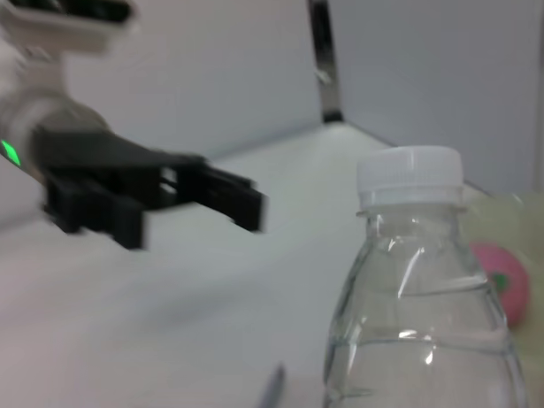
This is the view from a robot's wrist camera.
Relative to the camera, point [468, 150] sits at a depth of 627 millimetres.
The distance from the camera to point [14, 285] is 616 millimetres.
Along the camera's viewing axis, point [320, 196] is 682 millimetres out.
Of point [176, 402] and point [111, 78], the one farther from the camera is point [111, 78].
The camera is separated from point [206, 75] by 780 millimetres.
